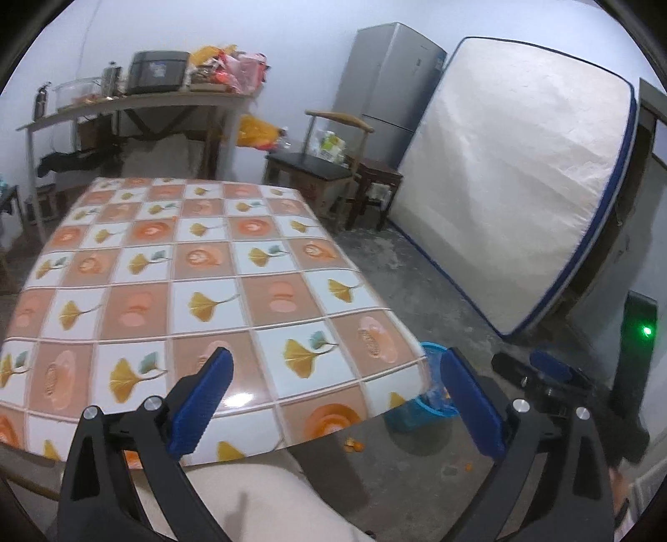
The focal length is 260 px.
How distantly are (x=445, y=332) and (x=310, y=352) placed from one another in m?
1.033

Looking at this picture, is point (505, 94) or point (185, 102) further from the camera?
point (505, 94)

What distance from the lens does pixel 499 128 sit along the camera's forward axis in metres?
1.131

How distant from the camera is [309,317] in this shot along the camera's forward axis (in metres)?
0.334

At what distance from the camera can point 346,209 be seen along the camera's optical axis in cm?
174.3

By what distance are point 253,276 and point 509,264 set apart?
136.6 cm

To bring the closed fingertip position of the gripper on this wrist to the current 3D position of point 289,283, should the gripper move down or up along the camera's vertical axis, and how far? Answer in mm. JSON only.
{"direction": "up", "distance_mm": 31}

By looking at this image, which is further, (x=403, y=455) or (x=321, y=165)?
(x=321, y=165)

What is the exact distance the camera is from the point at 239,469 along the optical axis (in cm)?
17.8

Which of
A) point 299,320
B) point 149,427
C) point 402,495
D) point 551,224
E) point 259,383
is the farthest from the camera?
point 551,224

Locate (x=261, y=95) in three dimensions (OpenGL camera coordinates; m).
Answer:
(-0.621, 1.607, -1.743)

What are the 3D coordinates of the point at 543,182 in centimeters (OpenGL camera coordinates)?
(113.0, 52.6, -96.0)

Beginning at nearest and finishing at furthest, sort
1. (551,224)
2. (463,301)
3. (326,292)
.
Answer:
(326,292) < (551,224) < (463,301)

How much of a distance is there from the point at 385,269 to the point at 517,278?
30.11 inches

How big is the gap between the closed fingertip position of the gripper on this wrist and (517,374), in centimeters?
13.7

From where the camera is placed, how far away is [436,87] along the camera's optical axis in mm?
1495

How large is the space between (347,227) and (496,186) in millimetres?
999

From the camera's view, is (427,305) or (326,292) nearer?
(326,292)

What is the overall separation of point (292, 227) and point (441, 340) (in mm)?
911

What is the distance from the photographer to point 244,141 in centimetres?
168.3

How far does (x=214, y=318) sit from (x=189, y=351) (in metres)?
0.057

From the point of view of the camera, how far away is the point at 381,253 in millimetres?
1553

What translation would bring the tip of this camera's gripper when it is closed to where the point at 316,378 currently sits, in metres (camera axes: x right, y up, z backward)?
(-0.018, -0.071, -0.134)

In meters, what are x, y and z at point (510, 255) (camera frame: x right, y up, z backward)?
(0.978, 0.140, -1.175)

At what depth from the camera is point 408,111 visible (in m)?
1.693

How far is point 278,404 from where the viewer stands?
230mm

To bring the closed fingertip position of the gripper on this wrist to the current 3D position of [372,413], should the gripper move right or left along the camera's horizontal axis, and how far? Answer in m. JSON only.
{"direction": "right", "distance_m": 0.044}
